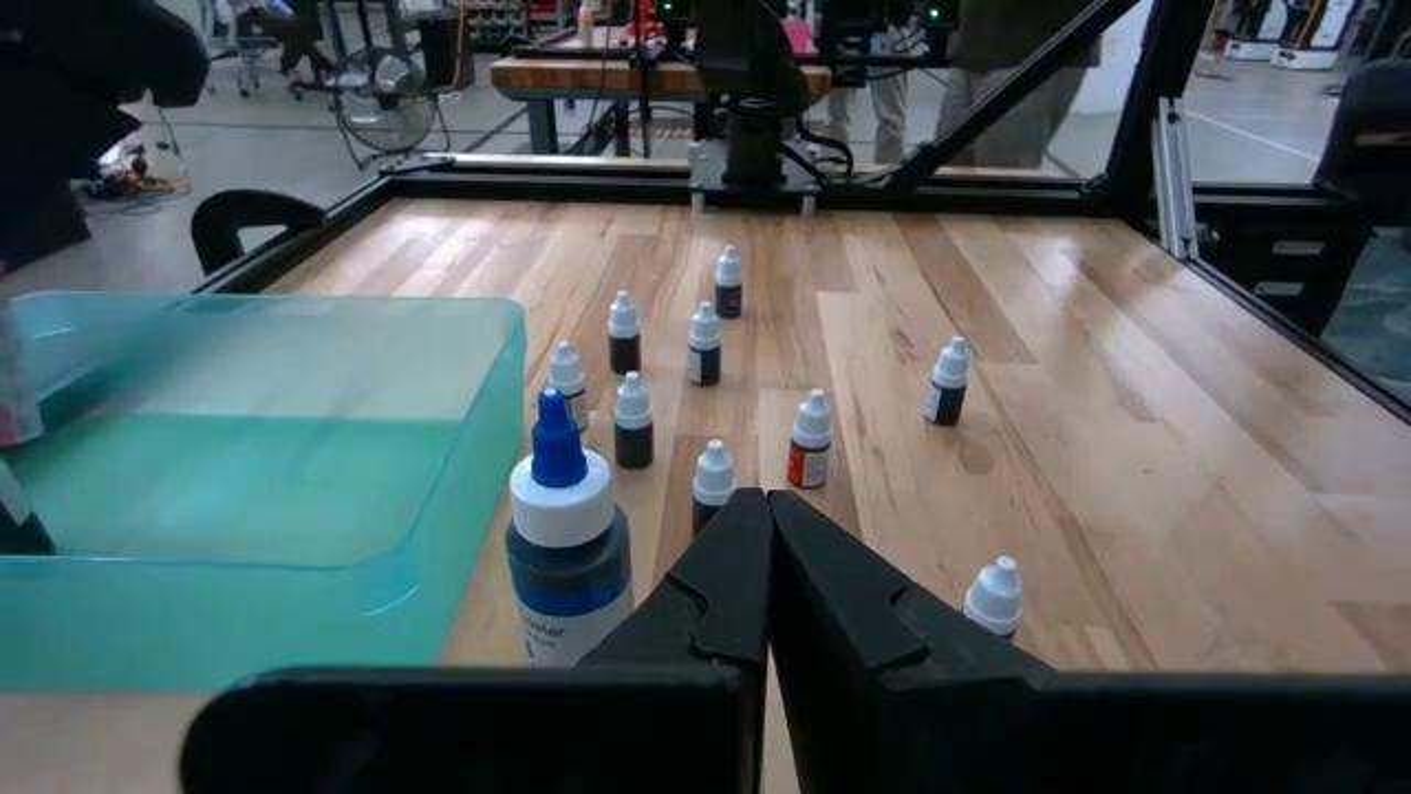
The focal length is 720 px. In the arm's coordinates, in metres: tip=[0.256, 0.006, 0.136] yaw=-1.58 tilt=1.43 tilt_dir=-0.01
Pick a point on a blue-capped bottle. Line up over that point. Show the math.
Blue-capped bottle: pixel (565, 539)
Going straight down, the gripper lands: below the picture
Error right in the picture ≈ -0.048 m
Error up in the picture ≈ 0.059 m
Picture right, in the arm's axes = (cos(yaw), sin(yaw)) = (cos(-1.58), sin(-1.58)) = (-0.009, -1.000)
Picture up, in the arm's axes = (-sin(yaw), cos(yaw)) = (1.000, -0.009)
Move = error right × picture right + error up × picture up = -0.048 × (-0.009, -1.000) + 0.059 × (1.000, -0.009) = (0.059, 0.047) m
Target = tip + move = (0.256, 0.006) + (0.059, 0.047) = (0.315, 0.053) m
Length of the move = √(0.059² + 0.047²) = 0.075 m
Lined up to begin with (within 0.02 m)? 0.075 ≥ 0.02, so no
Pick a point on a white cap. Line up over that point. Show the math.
White cap: pixel (997, 592)
Going straight down, the gripper lands: below the picture
Error right in the picture ≈ 0.084 m
Error up in the picture ≈ 0.091 m
Picture right, in the arm's axes = (cos(yaw), sin(yaw)) = (cos(-1.58), sin(-1.58)) = (-0.009, -1.000)
Picture up, in the arm's axes = (-sin(yaw), cos(yaw)) = (1.000, -0.009)
Move = error right × picture right + error up × picture up = 0.084 × (-0.009, -1.000) + 0.091 × (1.000, -0.009) = (0.090, -0.085) m
Target = tip + move = (0.256, 0.006) + (0.090, -0.085) = (0.346, -0.079) m
Length of the move = √(0.090² + (-0.085)²) = 0.124 m
Lined up to begin with (within 0.02 m)? 0.124 ≥ 0.02, so no
